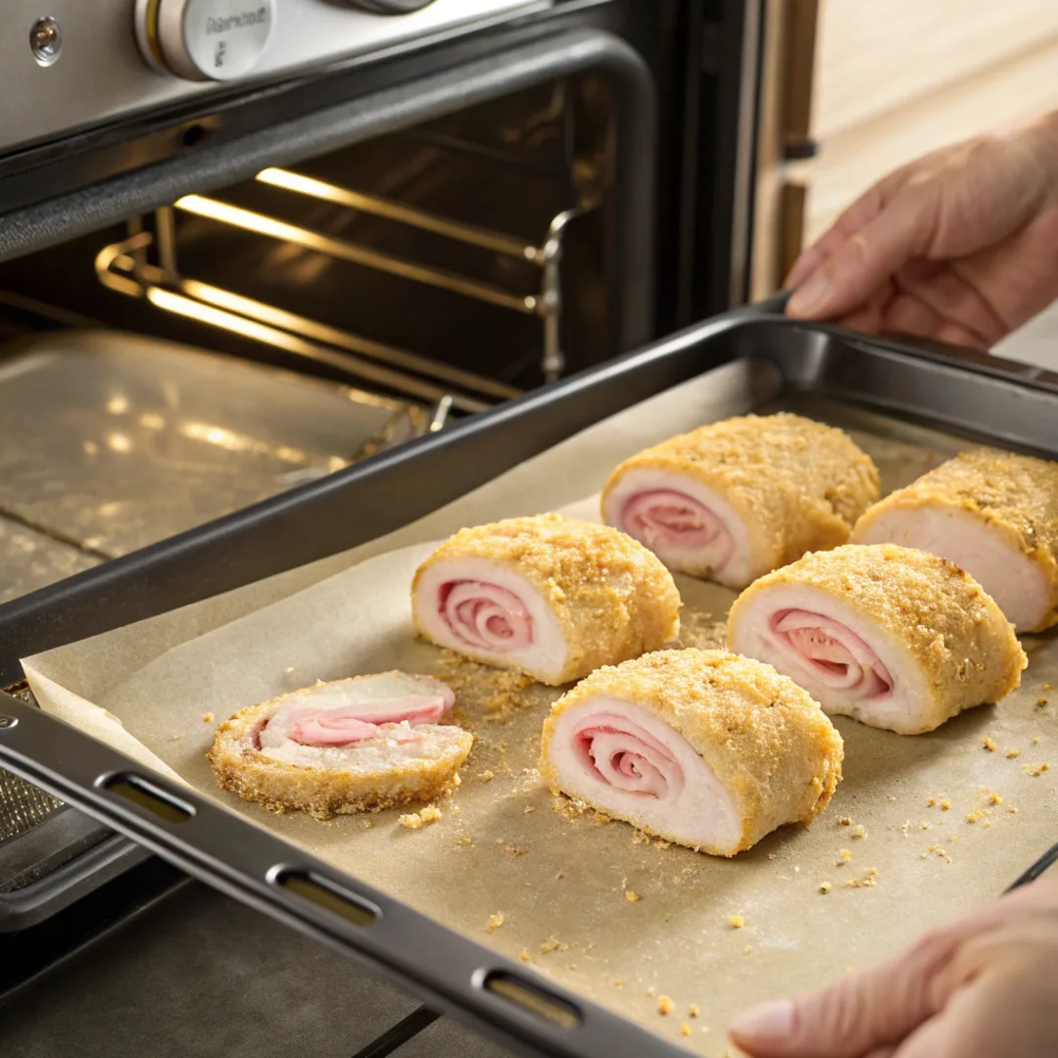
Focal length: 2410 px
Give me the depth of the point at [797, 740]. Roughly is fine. around 83 centimetres
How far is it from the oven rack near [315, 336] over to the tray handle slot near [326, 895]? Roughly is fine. around 53 centimetres
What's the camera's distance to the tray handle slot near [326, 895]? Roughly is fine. around 68 centimetres
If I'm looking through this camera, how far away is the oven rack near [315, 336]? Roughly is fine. around 117 centimetres
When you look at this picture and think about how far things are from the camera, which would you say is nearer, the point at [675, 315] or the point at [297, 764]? the point at [297, 764]
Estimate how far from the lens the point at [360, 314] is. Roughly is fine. around 117 centimetres
